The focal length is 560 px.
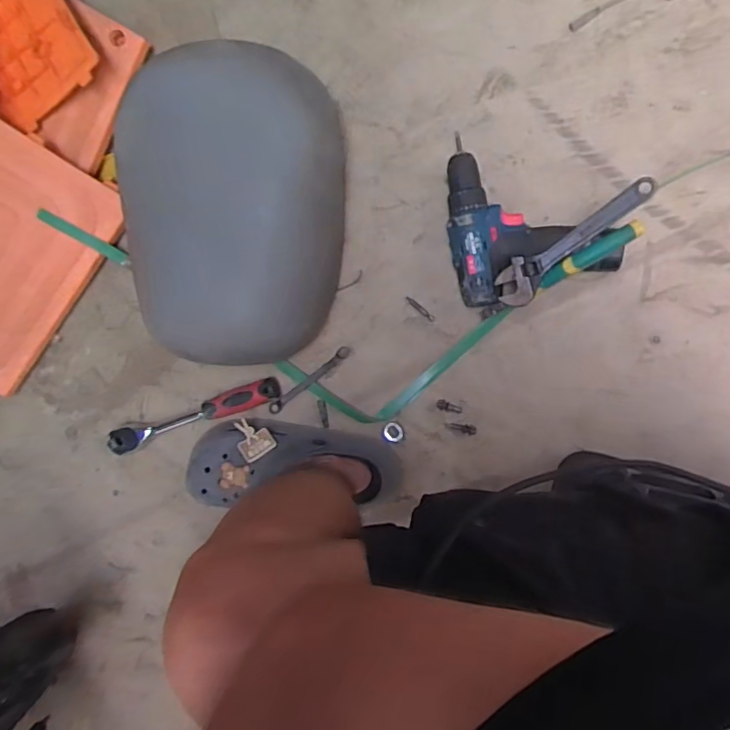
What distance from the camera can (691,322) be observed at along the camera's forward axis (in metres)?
0.677

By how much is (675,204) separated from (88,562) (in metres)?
0.899

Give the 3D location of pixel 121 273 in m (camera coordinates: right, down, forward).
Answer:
(-0.337, -0.126, 0.773)

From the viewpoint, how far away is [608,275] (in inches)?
27.01

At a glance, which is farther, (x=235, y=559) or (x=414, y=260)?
(x=414, y=260)

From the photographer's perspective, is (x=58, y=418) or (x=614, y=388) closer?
(x=614, y=388)

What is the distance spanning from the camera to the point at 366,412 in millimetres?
724

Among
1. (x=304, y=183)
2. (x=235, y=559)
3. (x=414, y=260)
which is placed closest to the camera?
(x=235, y=559)

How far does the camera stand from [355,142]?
70.9 cm

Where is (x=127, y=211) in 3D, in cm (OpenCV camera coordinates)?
(-29.2, -18.8, 68.7)

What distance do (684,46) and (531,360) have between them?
0.411 metres

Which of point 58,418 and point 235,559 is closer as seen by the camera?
point 235,559

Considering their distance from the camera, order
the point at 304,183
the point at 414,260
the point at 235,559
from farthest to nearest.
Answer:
the point at 414,260 > the point at 304,183 > the point at 235,559

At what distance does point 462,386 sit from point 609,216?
25.9cm

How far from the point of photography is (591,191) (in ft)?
2.248

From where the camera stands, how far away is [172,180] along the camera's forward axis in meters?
0.623

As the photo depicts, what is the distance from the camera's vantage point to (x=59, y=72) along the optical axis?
719mm

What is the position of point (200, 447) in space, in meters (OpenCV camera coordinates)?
(-0.212, 0.106, 0.723)

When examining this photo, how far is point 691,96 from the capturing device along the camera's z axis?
26.01 inches

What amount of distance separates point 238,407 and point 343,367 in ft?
0.482

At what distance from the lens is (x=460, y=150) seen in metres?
0.687

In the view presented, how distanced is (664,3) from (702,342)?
40.5 centimetres

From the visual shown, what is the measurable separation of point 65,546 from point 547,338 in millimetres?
705
